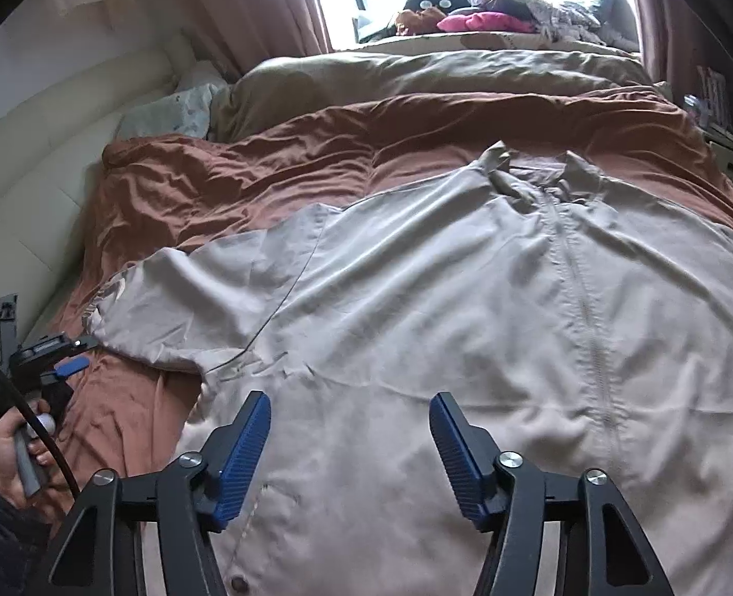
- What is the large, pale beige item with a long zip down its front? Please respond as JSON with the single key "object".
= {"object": "jacket"}
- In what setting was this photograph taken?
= The photograph was taken in a bedroom, looking across a bed.
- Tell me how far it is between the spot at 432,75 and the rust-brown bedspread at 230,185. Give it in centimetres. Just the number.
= 63.6
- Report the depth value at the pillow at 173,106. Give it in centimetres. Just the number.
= 89.2
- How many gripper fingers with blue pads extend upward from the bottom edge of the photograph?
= Two gripper fingers
